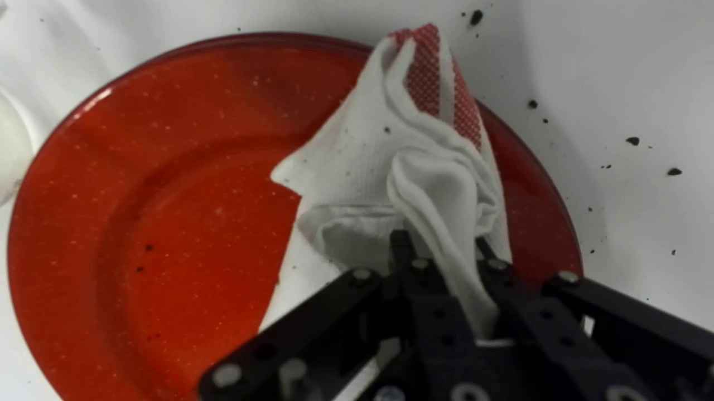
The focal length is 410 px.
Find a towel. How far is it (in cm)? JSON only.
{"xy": [392, 170], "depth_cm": 14.1}
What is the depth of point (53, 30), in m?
0.17
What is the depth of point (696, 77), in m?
0.17
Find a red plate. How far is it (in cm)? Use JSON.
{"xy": [154, 215], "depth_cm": 19.4}
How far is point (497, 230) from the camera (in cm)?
15.5
